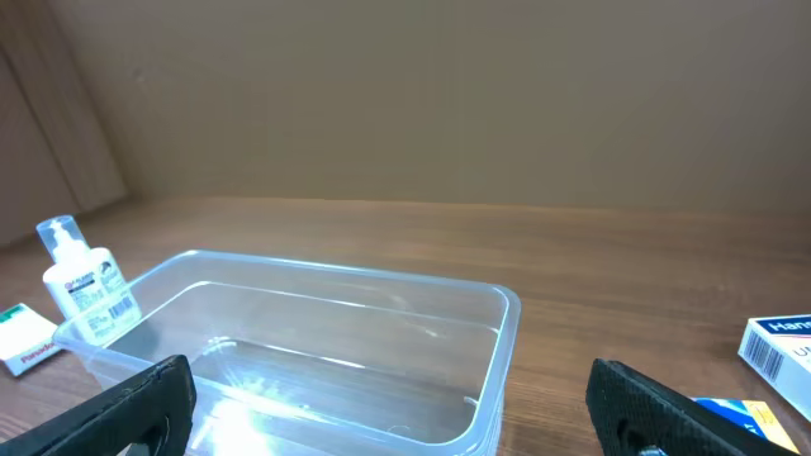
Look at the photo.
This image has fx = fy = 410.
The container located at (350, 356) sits 288 millimetres from the gripper's fingertips.
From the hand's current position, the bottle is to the left.
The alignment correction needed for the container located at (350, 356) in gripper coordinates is 47 millimetres left and 188 millimetres down.
